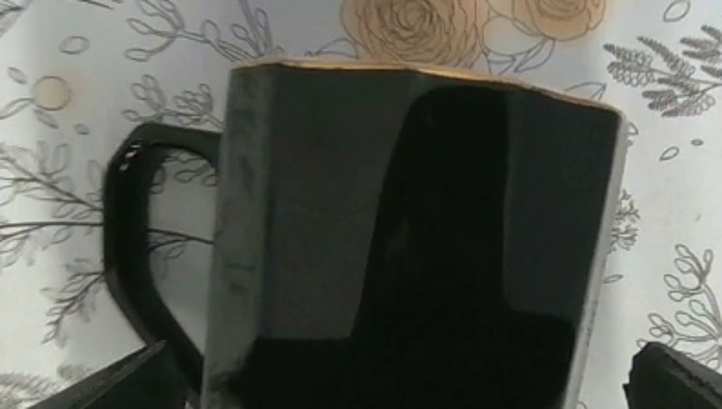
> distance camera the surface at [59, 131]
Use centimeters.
20.7 centimeters
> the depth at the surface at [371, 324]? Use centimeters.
12.2 centimeters
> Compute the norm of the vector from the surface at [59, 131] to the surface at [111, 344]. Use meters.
0.056 meters
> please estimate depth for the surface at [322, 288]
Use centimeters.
12.3 centimeters
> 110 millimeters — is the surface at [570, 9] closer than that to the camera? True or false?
false
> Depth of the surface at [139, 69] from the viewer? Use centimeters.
20.9 centimeters
